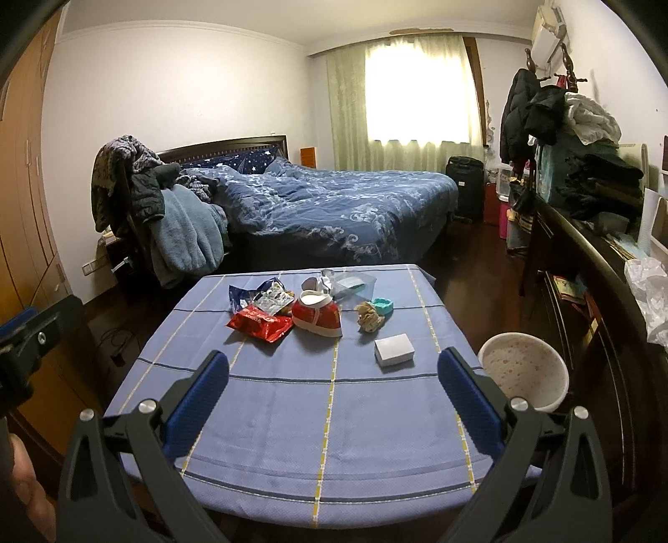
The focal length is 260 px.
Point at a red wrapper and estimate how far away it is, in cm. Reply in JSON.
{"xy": [251, 321], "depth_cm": 40.8}
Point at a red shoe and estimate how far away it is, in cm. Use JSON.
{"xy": [316, 313], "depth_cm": 40.8}
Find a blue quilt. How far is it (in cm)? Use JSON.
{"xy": [297, 215], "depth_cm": 91.2}
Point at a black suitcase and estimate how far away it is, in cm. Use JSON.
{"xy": [467, 172], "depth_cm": 236.7}
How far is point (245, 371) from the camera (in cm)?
34.6
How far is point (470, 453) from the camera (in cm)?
20.4
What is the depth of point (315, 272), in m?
0.63
